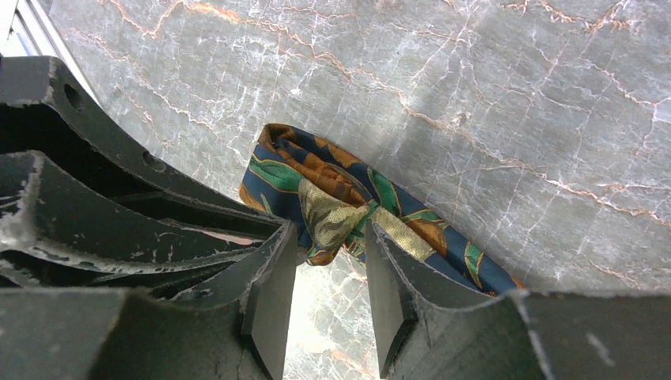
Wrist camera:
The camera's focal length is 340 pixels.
Prompt: Pick the farther one: the spot at column 99, row 49 or the spot at column 589, row 164.
Response: the spot at column 99, row 49

Prompt: i need the depth for the spot at column 476, row 153
I need it in centimeters. No need to be exact.
Response: 17 centimeters

Prompt: Depth of the spot at column 378, row 267 from the viewer, in centimeters? No need to be exact.
Response: 10 centimeters

Prompt: how about the spot at column 509, row 184, is it farther than 30 centimeters from the camera
Response: nope

Prompt: Depth to the spot at column 69, row 113, please. I need it in centimeters. No need to be exact.
Response: 9 centimeters

Prompt: What's the straight distance from the spot at column 509, row 184 over to the spot at column 476, row 153, in centimeters? No need to be exact.
Response: 2 centimeters

Prompt: Camera-to-spot at column 395, row 29 range, in centimeters? No need to be exact.
Response: 19 centimeters

Prompt: Using depth, how far is the spot at column 395, row 29 from the spot at column 589, row 164, in centimeters? No need to be exact.
Response: 12 centimeters

